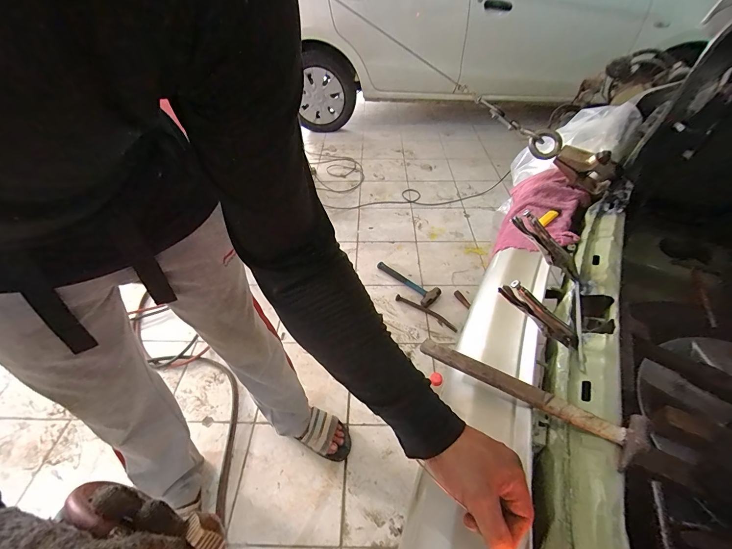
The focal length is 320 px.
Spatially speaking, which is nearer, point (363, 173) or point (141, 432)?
point (141, 432)

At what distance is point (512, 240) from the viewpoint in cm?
71.1

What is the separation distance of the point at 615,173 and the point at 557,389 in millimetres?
537

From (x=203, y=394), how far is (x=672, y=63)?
2532 millimetres

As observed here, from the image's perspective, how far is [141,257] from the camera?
1.579 ft

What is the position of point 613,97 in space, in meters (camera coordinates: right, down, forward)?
(1.276, -0.910, 1.667)

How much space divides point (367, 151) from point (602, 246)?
7.095ft

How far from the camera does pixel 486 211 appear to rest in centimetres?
184.5

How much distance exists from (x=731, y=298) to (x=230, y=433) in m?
1.390

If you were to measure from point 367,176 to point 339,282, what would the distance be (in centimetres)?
195.4

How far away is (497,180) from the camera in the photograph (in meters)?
2.104

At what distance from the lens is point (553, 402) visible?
15.55 inches

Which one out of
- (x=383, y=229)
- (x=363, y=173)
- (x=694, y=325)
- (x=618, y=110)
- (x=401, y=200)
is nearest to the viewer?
(x=694, y=325)

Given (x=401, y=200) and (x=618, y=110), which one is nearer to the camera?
(x=618, y=110)

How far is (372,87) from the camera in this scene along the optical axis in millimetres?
2485

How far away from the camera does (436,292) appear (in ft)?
4.702

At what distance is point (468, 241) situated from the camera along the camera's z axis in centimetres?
171.2

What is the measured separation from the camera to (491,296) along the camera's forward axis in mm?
758

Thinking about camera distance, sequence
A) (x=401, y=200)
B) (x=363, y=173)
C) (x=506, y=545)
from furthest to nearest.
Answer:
(x=363, y=173)
(x=401, y=200)
(x=506, y=545)

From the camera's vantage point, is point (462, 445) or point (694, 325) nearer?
point (462, 445)

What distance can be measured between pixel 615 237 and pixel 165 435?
1023 mm

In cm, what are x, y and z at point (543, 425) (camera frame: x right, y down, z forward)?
(22.4, 19.1, 40.9)

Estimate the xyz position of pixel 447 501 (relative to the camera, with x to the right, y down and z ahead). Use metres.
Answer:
(0.092, 0.258, 0.368)
